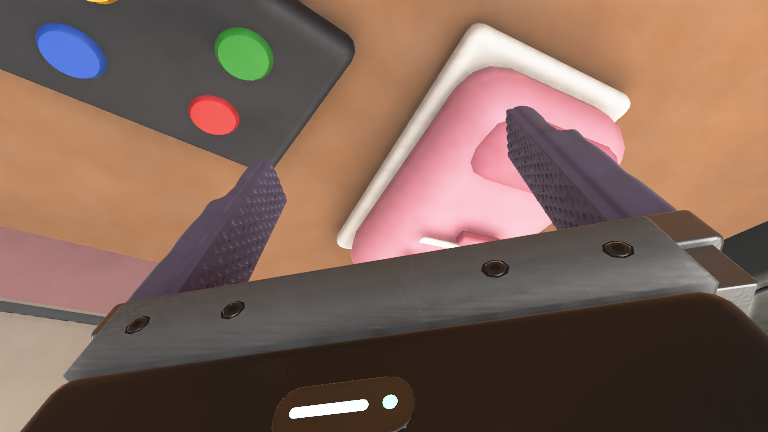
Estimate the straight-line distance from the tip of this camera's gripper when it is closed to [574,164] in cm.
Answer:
8.9

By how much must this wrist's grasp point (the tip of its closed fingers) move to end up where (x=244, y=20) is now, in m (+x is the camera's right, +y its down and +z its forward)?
(-0.090, -0.096, 0.058)

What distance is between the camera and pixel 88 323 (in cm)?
103.2

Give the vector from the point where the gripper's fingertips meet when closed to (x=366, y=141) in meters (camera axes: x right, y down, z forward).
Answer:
(-0.019, -0.042, 0.177)

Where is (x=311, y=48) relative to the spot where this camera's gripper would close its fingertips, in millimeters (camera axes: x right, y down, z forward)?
(-51, -86, 76)

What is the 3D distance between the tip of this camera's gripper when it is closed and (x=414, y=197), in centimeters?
14.5

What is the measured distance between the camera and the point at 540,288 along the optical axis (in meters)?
0.06

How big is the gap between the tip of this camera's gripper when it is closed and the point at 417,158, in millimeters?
138

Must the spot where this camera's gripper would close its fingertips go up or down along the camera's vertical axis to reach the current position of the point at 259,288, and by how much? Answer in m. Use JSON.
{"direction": "down", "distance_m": 0.043}

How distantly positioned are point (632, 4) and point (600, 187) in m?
0.26

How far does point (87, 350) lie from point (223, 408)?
1.54 inches

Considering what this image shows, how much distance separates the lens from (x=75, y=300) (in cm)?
104.6

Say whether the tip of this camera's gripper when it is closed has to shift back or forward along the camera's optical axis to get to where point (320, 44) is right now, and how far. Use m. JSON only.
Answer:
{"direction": "forward", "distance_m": 0.075}

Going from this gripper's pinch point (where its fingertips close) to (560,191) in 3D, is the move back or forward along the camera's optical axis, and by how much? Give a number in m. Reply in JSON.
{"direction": "back", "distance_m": 0.067}

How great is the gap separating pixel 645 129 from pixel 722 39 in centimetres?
9.1

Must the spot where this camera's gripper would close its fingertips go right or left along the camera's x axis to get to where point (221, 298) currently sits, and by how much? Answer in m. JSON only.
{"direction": "left", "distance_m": 0.036}

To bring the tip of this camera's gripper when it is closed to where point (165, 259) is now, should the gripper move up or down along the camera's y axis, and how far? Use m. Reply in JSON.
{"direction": "down", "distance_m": 0.041}

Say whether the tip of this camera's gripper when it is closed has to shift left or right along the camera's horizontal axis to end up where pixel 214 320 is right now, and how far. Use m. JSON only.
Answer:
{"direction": "left", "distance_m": 0.035}

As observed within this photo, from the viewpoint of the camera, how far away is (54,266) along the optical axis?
41.64 inches

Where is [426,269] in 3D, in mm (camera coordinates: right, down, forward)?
(8, 10, 72)
